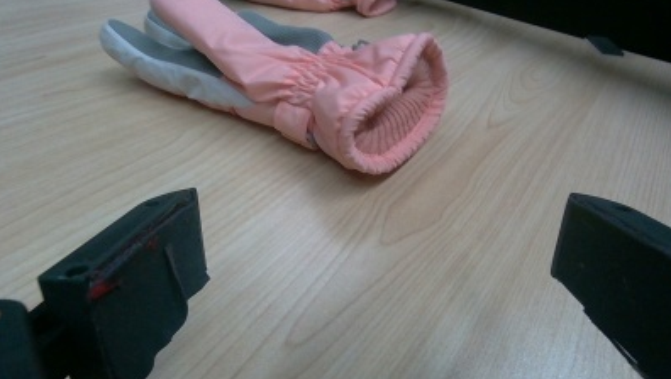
<question>I'd like to know how much farther the point at (400, 24) is than the point at (97, 31) from where the camera is.
(A) 15.4cm
(B) 6.0cm
(C) 9.6cm</question>
<answer>(B)</answer>
<question>Please determine how far apart the point at (400, 24) and the point at (185, 330) are.
(A) 34.7cm
(B) 21.8cm</question>
<answer>(A)</answer>
<question>Which object, the point at (322, 217) or the point at (246, 148), has more distance to the camera?
(A) the point at (322, 217)
(B) the point at (246, 148)</question>
<answer>(B)</answer>
<question>What's the distance to the point at (275, 107) from the camera position?
(A) 19.7cm
(B) 40.2cm</question>
<answer>(A)</answer>
<question>Checking: how far is the point at (185, 330) from my camera right now?
(A) 12.7cm
(B) 26.3cm
(C) 113.1cm
(D) 54.5cm</question>
<answer>(A)</answer>
